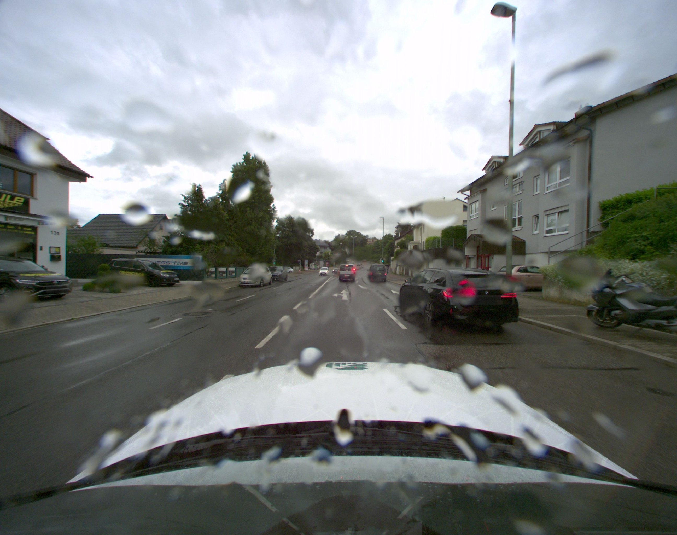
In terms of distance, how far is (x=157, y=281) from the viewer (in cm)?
1605

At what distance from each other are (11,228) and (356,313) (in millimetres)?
17444

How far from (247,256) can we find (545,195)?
2617 cm

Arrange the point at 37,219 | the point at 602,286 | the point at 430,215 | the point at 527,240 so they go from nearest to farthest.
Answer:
the point at 602,286 → the point at 37,219 → the point at 527,240 → the point at 430,215

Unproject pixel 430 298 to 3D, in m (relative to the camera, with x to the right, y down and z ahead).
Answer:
(1.94, 0.72, 5.65)

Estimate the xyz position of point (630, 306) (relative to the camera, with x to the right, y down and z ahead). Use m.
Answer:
(5.77, 0.80, 5.09)

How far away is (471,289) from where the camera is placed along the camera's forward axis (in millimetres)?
5365

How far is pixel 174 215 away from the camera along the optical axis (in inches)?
839

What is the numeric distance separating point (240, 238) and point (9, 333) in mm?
22809

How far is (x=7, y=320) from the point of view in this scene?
6987mm

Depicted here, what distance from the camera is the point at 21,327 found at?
21.0 feet

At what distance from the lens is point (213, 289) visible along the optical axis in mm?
17076

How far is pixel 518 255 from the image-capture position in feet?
62.7

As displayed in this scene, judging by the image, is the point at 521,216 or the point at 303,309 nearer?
the point at 303,309

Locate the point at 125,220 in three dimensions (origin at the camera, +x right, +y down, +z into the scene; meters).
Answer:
(-28.97, -6.05, 33.76)

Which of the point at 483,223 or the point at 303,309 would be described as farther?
the point at 483,223

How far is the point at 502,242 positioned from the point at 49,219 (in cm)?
2845

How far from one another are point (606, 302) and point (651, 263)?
373 cm

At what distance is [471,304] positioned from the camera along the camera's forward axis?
5.45 m

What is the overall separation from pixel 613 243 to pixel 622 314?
565 centimetres

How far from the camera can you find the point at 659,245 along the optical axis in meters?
7.59

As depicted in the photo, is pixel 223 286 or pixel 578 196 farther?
pixel 223 286

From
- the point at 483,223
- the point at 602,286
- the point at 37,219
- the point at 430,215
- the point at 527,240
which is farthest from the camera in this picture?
the point at 430,215
